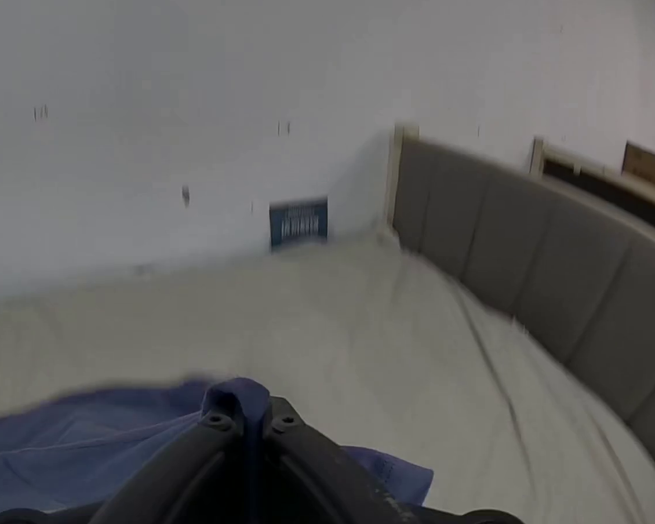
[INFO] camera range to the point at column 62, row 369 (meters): 0.435
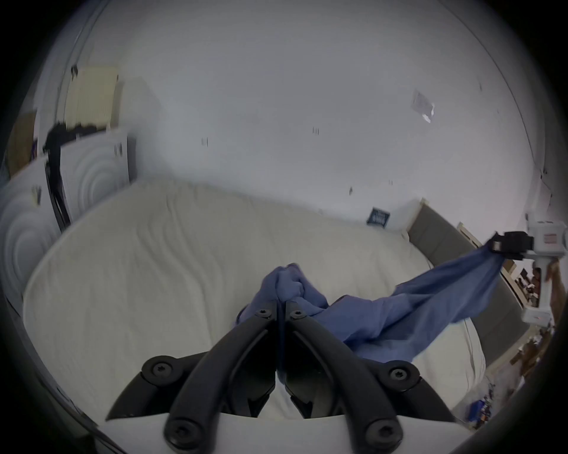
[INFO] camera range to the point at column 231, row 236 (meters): 0.614
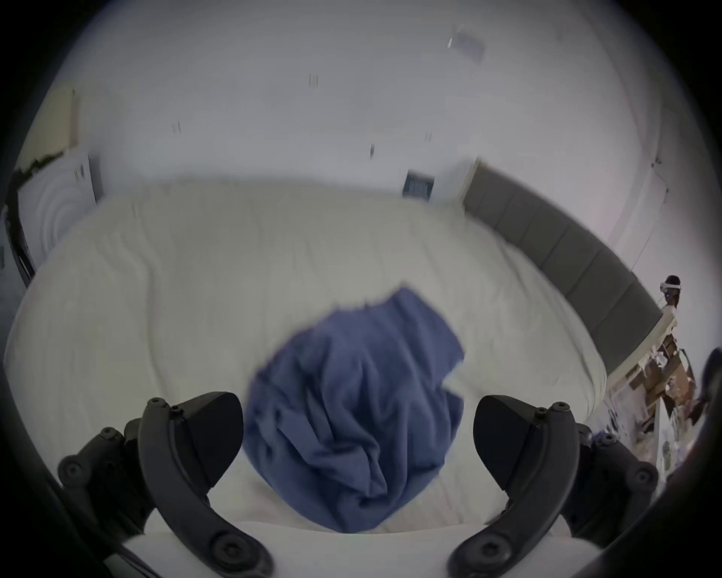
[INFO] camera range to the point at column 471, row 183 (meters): 0.994
